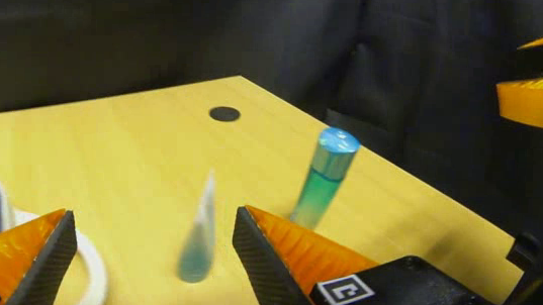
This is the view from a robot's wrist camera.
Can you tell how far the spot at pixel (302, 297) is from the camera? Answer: around 0.089 metres
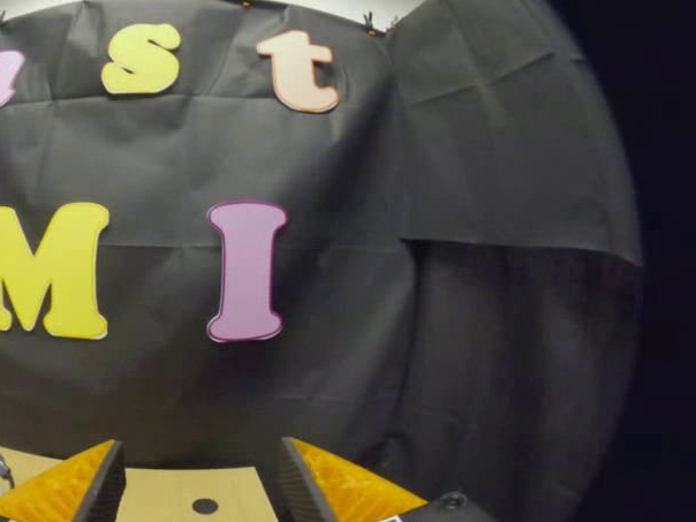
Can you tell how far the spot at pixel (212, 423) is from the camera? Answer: around 0.738 metres
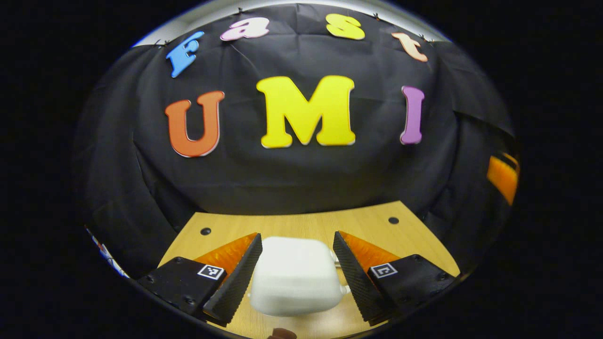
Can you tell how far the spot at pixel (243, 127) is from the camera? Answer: around 0.375 metres
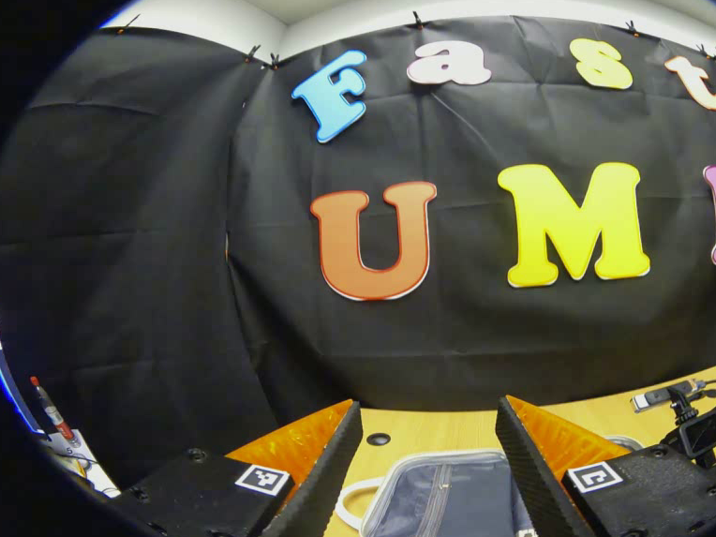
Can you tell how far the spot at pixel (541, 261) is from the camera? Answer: around 0.502 metres
